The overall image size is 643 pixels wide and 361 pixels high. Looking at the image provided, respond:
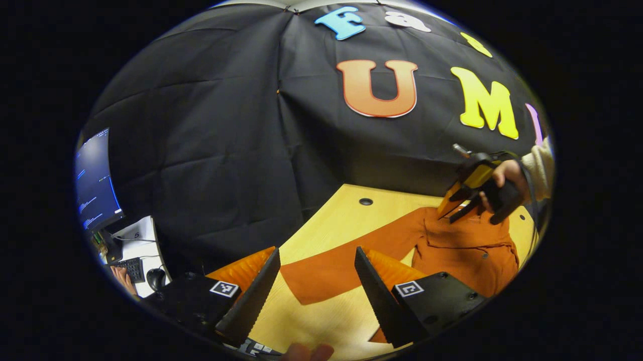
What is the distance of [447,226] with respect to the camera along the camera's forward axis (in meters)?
0.36

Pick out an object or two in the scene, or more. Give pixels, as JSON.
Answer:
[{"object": "monitor", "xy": [93, 180]}, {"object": "keyboard", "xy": [131, 269]}]

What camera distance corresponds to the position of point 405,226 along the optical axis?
397mm

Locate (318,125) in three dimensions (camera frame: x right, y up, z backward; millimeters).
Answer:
(-6, 269, -618)

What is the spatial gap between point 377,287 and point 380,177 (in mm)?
609

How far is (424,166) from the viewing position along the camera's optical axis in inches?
20.28

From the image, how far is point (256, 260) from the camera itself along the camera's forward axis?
10.8cm

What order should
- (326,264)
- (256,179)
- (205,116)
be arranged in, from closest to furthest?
(326,264) → (205,116) → (256,179)

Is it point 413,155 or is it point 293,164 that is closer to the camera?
point 413,155

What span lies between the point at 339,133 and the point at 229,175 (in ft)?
1.56

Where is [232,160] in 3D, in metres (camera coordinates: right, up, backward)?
(-0.348, 0.100, -0.565)

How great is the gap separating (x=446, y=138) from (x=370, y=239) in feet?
1.57

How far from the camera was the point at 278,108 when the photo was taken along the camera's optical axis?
2.011 ft

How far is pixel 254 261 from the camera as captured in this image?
10.5 cm

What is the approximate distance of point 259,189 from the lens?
664 mm

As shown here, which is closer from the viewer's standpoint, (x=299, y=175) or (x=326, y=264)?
(x=326, y=264)

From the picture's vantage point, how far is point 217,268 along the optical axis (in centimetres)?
62.8

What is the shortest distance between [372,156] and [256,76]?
0.62 m
